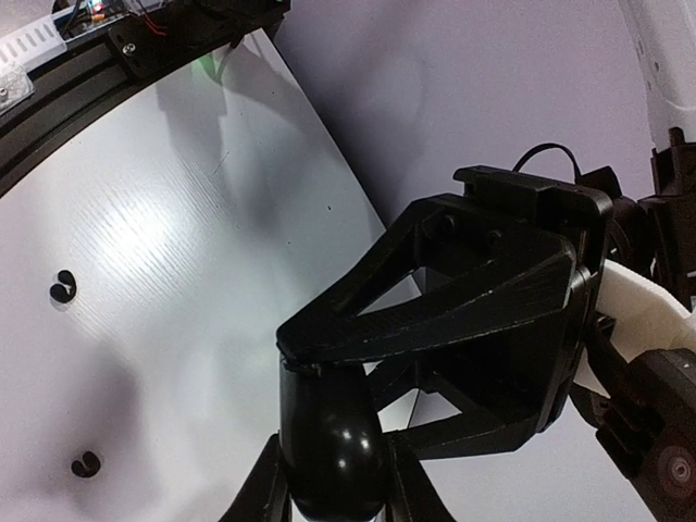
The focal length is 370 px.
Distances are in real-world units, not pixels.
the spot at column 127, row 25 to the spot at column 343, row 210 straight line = 41.7cm
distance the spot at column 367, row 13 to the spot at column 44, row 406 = 61.8cm
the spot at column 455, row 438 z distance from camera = 10.8cm
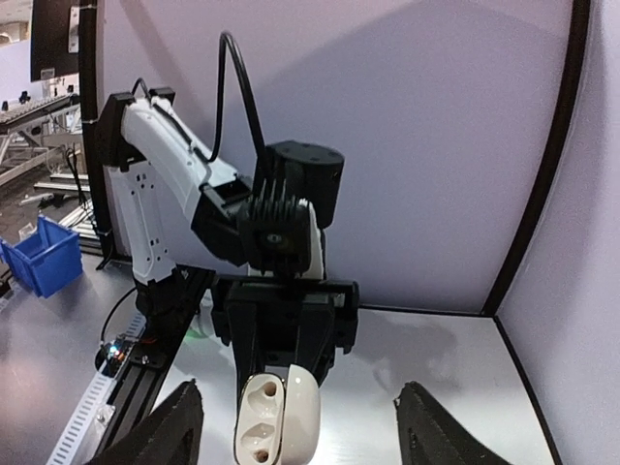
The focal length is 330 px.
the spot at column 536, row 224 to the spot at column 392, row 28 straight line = 53.8cm
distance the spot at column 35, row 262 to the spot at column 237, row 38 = 63.4cm
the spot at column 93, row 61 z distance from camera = 55.5cm
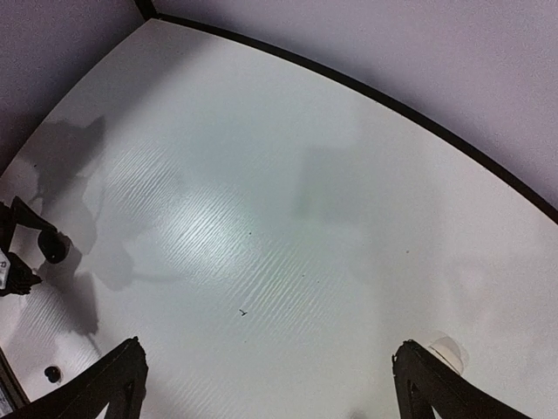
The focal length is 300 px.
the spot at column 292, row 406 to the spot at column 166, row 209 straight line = 28.7cm
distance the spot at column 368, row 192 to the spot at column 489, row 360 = 25.9cm
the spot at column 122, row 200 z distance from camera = 39.9cm
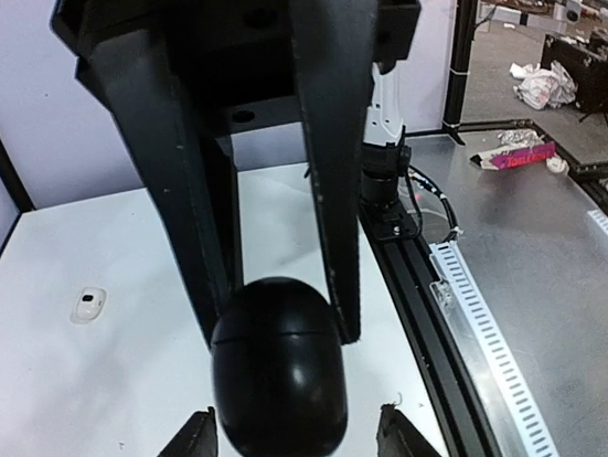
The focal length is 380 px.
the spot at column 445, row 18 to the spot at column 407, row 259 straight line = 49.3cm
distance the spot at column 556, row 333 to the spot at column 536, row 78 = 311.3cm
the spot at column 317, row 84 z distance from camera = 7.2cm
